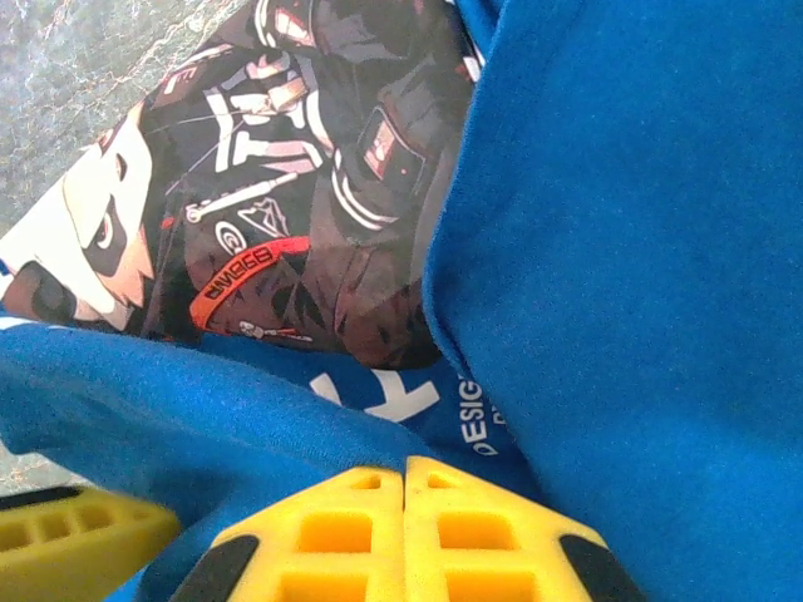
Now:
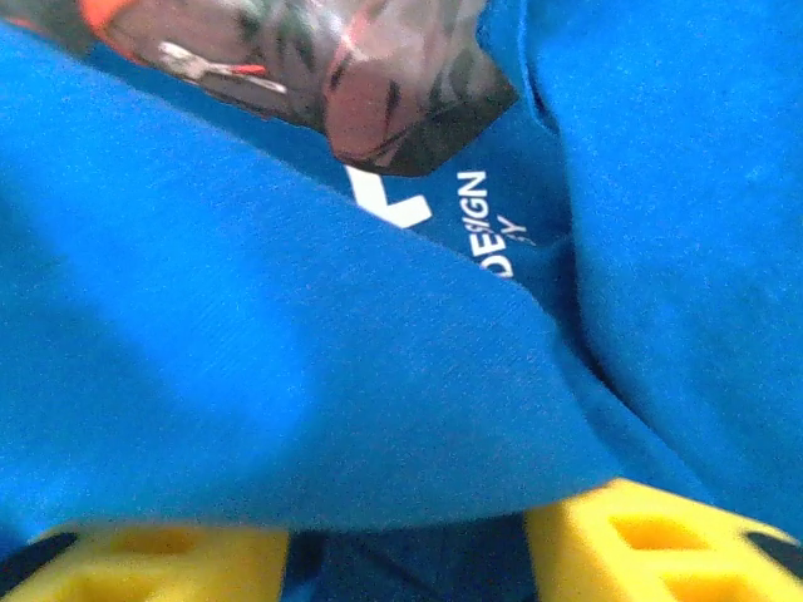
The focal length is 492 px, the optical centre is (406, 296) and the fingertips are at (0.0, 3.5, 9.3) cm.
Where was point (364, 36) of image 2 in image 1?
[351, 304]
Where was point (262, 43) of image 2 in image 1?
[289, 317]
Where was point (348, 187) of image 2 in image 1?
[378, 384]
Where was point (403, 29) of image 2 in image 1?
[375, 296]
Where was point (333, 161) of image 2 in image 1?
[362, 368]
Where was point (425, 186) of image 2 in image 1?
[430, 375]
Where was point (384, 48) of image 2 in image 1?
[367, 308]
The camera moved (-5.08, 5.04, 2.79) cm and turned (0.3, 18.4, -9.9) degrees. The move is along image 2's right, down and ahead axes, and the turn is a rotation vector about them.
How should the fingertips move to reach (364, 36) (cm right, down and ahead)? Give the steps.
Match in image 1: (351, 304)
Lens distortion: small
Without the rotation = (351, 304) rotated by (-0.3, -18.4, 9.9) degrees = (179, 282)
Parallax in y = 282 - 36 = 246 px
Pixels from centre = 282 - 296 = -14 px
Depth = (focal length * move down - pixels from centre * move ahead) / parallax = (492 * 5.04 - (-14) * 2.79) / 246 = (2479.68 - (-39.06)) / 246 = 2518.74 / 246 = 10.2 cm
Right of the camera = (x - centre x) * depth / focal length = (364 - 406) * 10.2 / 492 = -0.9 cm
Down from the camera = (y - centre y) * depth / focal length = (36 - 296) * 10.2 / 492 = -5.4 cm
Offset = (right, down, depth) - fingertips = (-0.9, -5.4, 10.2) - (0.0, 3.5, 9.3) = (-0.9, -8.9, 0.9) cm
Between the fingers? no
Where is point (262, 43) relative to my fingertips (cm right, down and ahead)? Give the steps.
Match in image 1: (289, 317)
Lens distortion: small
Without the rotation = (289, 317) rotated by (-0.3, -18.4, 9.9) degrees = (100, 284)
Parallax in y = 284 - 43 = 241 px
Pixels from centre = 284 - 296 = -12 px
Depth = (focal length * move down - pixels from centre * move ahead) / parallax = (492 * 5.04 - (-12) * 2.79) / 241 = (2479.68 - (-33.48)) / 241 = 2513.16 / 241 = 10.4 cm
Right of the camera = (x - centre x) * depth / focal length = (262 - 406) * 10.4 / 492 = -3.0 cm
Down from the camera = (y - centre y) * depth / focal length = (43 - 296) * 10.4 / 492 = -5.3 cm
Offset = (right, down, depth) - fingertips = (-3.0, -5.3, 10.4) - (0.0, 3.5, 9.3) = (-3.0, -8.8, 1.1) cm
Between the fingers? no
